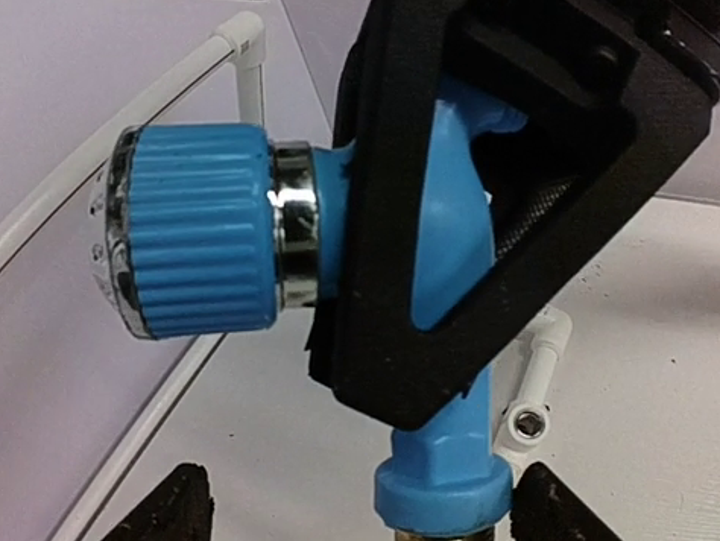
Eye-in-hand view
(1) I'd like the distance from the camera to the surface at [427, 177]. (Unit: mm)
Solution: 80 millimeters
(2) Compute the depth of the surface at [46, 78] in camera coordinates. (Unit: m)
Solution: 0.433 meters
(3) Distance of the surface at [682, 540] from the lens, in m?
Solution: 0.337 meters
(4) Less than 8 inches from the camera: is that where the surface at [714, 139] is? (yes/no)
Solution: No
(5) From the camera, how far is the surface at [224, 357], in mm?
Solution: 634 millimeters
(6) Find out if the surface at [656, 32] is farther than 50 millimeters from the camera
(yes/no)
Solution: Yes
